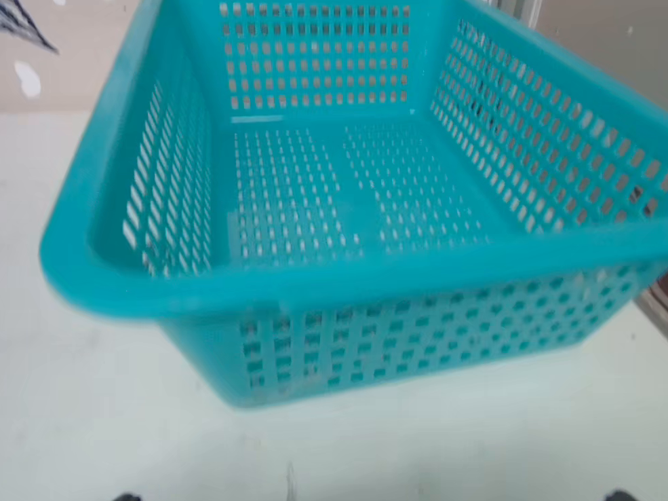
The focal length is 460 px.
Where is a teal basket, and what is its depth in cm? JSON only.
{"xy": [364, 185], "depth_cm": 35.0}
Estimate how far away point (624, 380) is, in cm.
23.8
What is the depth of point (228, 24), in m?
0.38
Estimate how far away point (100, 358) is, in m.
0.22
